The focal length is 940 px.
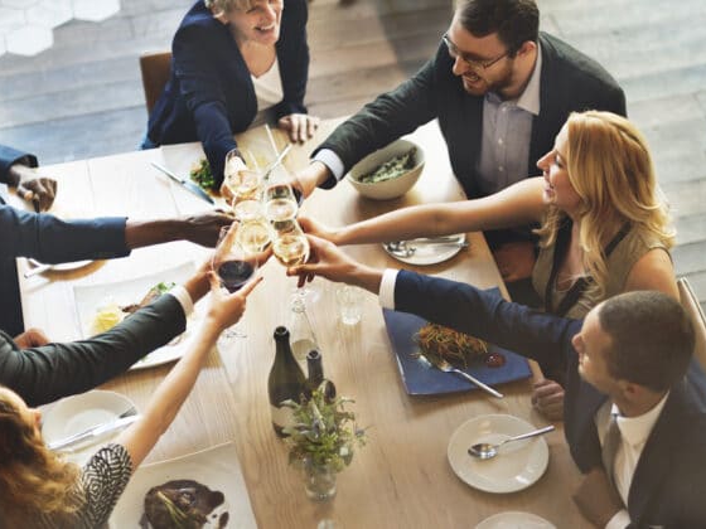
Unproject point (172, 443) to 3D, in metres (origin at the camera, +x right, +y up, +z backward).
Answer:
(-0.40, -0.40, -2.11)

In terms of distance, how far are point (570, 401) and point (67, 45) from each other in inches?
142

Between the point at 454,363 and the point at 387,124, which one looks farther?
the point at 387,124

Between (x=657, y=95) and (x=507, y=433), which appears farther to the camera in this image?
(x=657, y=95)

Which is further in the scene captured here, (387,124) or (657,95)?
(657,95)

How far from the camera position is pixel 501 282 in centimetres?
241

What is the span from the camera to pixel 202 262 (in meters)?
2.49

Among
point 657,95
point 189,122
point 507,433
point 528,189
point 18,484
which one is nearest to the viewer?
point 18,484

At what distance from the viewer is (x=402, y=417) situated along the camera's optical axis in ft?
7.00

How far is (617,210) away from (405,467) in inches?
30.6

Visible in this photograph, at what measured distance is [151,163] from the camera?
2.84m

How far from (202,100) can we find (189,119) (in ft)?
0.51

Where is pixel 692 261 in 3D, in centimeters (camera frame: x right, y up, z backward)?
(134, 1, -363)

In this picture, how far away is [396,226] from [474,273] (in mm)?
243

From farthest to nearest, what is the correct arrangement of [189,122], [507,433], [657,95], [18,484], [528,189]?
[657,95]
[189,122]
[528,189]
[507,433]
[18,484]

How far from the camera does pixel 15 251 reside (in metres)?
2.48

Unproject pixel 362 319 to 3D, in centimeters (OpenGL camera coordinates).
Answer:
(2, -14, -236)

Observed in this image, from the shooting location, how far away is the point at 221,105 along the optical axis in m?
2.91

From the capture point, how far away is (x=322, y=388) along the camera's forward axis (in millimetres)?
2004

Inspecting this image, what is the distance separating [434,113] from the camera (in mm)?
2796

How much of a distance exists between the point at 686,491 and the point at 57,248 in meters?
1.63

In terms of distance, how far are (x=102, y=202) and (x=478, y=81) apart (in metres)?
1.12

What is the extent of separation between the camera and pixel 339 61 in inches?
181
